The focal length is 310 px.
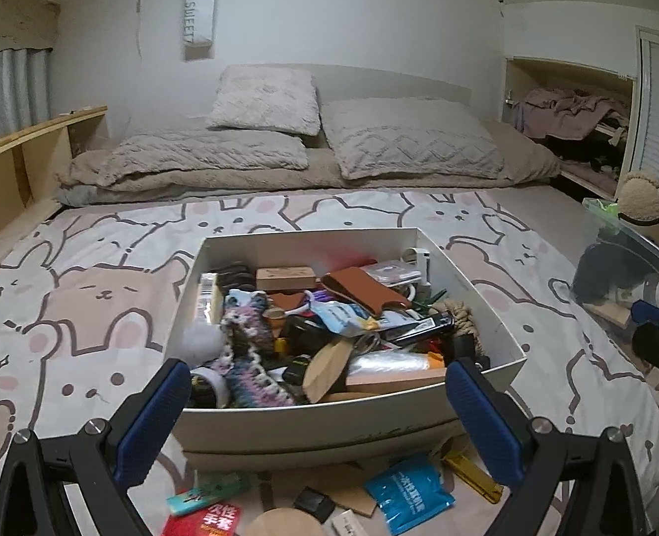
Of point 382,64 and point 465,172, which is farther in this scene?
point 382,64

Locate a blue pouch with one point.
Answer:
(411, 495)

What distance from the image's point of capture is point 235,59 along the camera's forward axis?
0.984 metres

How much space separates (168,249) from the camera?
570mm

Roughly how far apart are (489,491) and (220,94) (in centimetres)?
120.8

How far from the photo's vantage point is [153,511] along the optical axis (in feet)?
0.576

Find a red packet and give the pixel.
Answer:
(202,529)

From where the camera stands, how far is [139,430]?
6.4 centimetres

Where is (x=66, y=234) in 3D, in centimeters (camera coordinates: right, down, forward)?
(-67.6, -9.1, 56.7)

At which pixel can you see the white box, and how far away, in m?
(319, 422), 0.198 m

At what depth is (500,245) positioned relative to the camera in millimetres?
640

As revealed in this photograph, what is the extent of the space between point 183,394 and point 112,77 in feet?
4.736

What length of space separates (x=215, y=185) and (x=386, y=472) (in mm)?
829

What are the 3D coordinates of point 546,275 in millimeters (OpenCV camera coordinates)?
(467, 15, 536)

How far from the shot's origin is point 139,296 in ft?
1.456

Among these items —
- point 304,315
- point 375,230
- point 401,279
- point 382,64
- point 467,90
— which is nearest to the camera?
point 304,315

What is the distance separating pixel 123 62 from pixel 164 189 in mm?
744

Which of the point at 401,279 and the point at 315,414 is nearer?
the point at 315,414

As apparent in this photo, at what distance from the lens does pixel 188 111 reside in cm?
105.9

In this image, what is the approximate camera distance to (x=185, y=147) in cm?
79.6

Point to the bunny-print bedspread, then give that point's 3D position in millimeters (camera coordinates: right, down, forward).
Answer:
(71, 311), at (-440, 72, 378)
